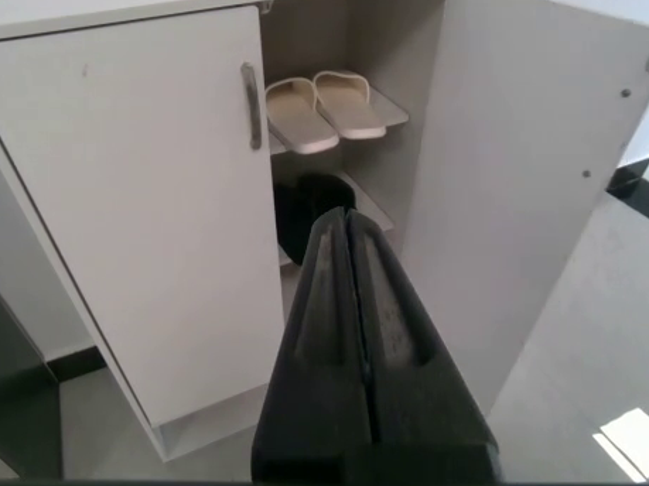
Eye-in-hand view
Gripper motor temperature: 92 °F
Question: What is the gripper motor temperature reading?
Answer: 92 °F

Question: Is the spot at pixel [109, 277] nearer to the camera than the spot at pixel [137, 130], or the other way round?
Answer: spot at pixel [137, 130]

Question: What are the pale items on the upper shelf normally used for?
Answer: They are worn on the feet, usually indoors.

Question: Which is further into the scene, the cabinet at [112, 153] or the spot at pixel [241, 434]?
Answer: spot at pixel [241, 434]

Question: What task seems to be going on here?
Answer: Fetching or putting away footwear

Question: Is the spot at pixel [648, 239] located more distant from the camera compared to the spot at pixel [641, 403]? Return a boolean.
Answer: True

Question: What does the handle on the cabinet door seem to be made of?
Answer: Metal

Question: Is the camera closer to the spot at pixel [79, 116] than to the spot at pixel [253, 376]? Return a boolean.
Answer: True

